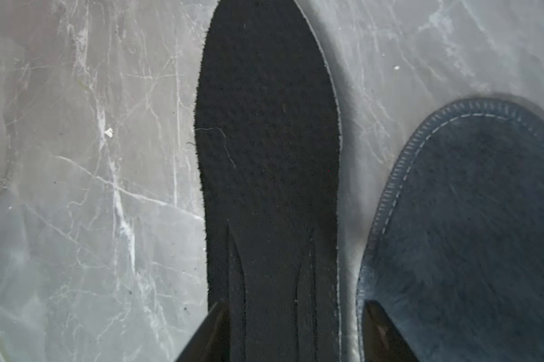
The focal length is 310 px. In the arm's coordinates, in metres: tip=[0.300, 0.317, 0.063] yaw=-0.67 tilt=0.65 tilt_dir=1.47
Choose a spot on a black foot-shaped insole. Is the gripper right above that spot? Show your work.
Black foot-shaped insole: at (267, 121)
Where the gripper would land: (338, 271)
Offset right in the picture ≈ -0.034 m
Offset up in the picture ≈ 0.066 m
Picture right, in the arm's axes = (cos(yaw), sin(yaw)) = (cos(-0.67), sin(-0.67)) = (0.784, -0.621)
Picture up, in the arm's axes = (-sin(yaw), cos(yaw)) = (0.621, 0.784)
Move = offset right × picture right + offset up × picture up = -0.034 × (0.784, -0.621) + 0.066 × (0.621, 0.784) = (0.014, 0.073) m
Target = tip + move = (0.300, 0.317) + (0.014, 0.073) = (0.314, 0.390) m
Length of the move = √(0.014² + 0.073²) = 0.074 m
Lined up (within 0.02 m)? 0.074 ≥ 0.02, so no
